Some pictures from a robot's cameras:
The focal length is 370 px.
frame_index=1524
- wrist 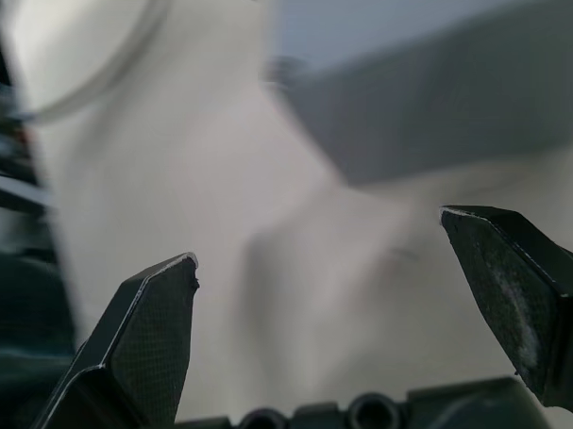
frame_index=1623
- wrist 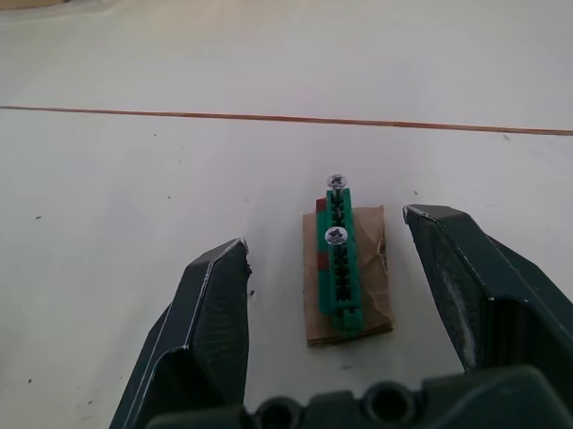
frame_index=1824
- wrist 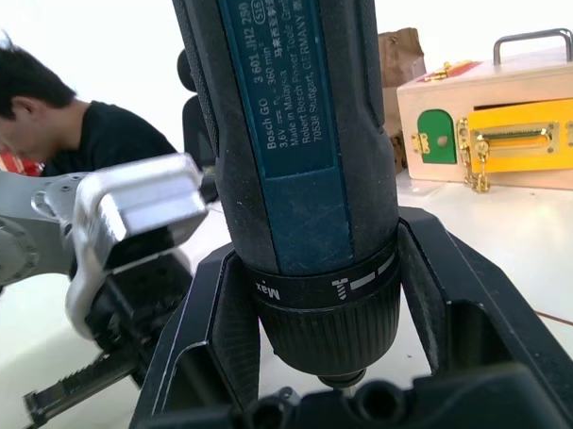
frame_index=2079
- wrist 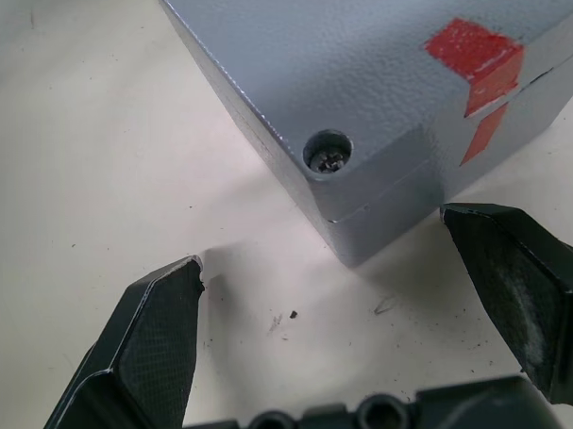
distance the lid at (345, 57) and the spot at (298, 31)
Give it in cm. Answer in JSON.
{"estimate_cm": 1.0}

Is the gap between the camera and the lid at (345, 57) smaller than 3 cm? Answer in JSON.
{"estimate": false}

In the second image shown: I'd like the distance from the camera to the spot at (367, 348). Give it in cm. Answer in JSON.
{"estimate_cm": 9.9}

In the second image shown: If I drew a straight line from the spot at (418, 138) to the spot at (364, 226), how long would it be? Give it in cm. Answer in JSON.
{"estimate_cm": 4.9}

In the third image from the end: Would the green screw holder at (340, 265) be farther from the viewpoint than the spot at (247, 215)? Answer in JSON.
{"estimate": false}

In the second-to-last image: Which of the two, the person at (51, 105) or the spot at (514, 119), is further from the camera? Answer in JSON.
{"estimate": "person at (51, 105)"}

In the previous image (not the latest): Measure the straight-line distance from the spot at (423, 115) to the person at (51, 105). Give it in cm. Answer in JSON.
{"estimate_cm": 85.7}

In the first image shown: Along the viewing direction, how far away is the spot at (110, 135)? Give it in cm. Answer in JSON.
{"estimate_cm": 19.4}

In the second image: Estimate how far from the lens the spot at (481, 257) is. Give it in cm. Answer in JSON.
{"estimate_cm": 6.8}

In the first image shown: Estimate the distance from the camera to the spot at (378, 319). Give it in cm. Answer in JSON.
{"estimate_cm": 10.7}

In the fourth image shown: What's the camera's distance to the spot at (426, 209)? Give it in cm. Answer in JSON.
{"estimate_cm": 9.9}

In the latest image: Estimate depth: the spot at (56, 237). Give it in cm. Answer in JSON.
{"estimate_cm": 12.9}

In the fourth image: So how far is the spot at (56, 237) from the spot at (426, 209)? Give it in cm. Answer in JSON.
{"estimate_cm": 12.2}

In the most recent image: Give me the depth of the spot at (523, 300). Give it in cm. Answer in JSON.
{"estimate_cm": 7.1}

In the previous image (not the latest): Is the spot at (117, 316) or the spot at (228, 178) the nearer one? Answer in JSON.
{"estimate": "spot at (228, 178)"}

